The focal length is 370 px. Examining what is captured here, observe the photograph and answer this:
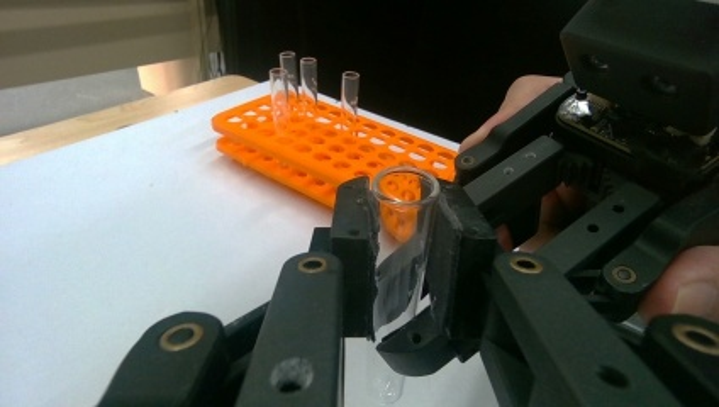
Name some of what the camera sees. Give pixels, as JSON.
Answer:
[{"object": "clear glass tube", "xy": [399, 246]}]

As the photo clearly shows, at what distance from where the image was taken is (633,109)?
0.110 m

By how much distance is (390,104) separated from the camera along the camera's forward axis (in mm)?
1190

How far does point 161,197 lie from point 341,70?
1037mm

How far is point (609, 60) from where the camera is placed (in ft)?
0.325

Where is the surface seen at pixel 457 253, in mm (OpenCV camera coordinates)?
(21, 11, 79)

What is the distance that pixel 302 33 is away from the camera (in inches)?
51.24

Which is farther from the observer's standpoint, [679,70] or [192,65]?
[192,65]

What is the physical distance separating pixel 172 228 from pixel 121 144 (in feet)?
0.532

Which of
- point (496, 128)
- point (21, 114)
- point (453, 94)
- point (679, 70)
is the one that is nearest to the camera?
point (679, 70)

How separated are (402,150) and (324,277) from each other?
0.318 meters

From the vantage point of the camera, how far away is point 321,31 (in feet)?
4.108

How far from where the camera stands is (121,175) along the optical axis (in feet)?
1.173

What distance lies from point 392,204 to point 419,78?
3.573 feet

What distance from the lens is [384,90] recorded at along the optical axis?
119.0 centimetres

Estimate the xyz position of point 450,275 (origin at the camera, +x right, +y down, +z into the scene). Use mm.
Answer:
(20, 16, 81)

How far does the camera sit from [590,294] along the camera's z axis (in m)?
0.103

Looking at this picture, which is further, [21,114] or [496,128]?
[21,114]
